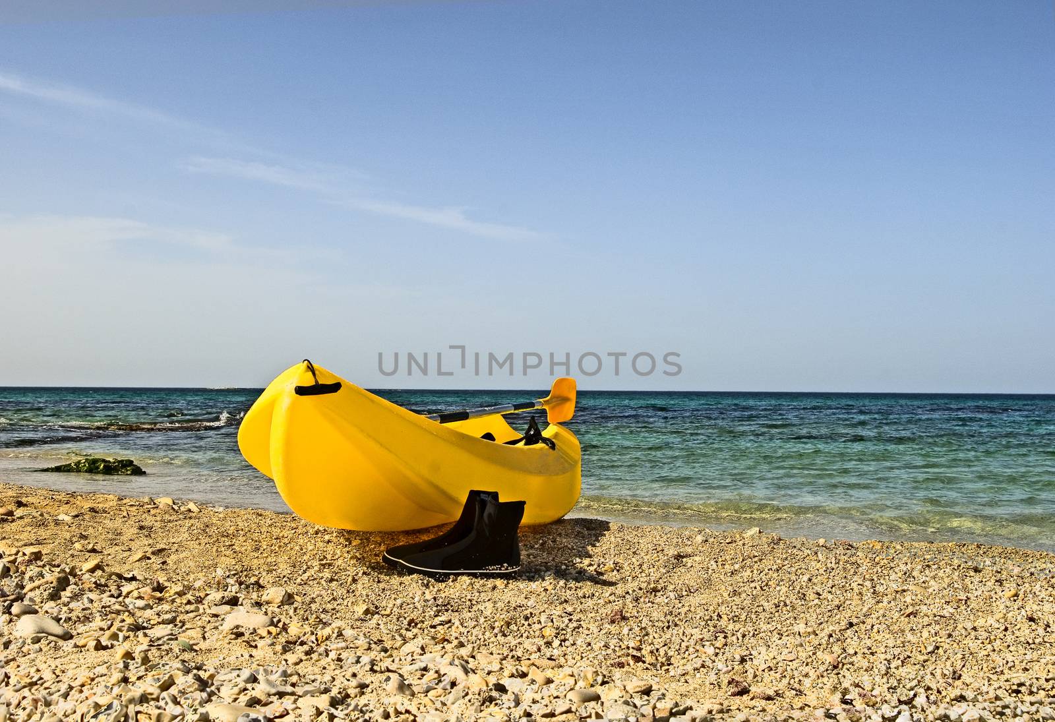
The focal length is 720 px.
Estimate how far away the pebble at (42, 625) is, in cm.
286.1
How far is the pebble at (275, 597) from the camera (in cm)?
350.4
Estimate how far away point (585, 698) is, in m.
2.420
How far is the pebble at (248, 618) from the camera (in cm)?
310.7
